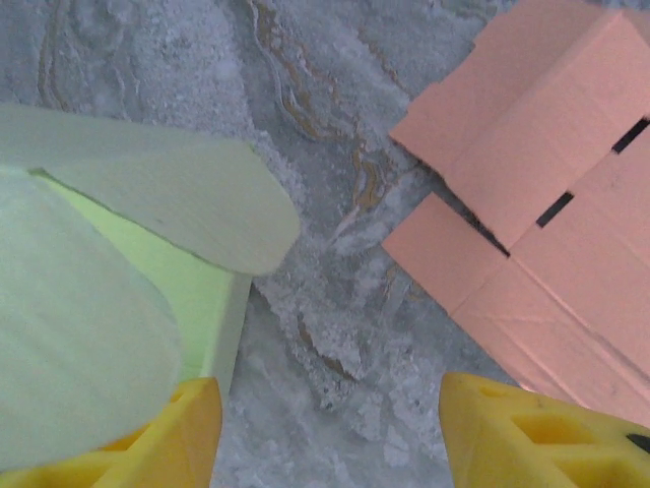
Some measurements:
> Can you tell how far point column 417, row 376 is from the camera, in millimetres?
177
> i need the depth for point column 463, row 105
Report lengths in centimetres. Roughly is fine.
18
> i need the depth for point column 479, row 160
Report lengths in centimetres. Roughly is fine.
17
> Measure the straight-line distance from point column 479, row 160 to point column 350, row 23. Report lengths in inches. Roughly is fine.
4
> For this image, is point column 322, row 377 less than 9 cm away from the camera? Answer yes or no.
no
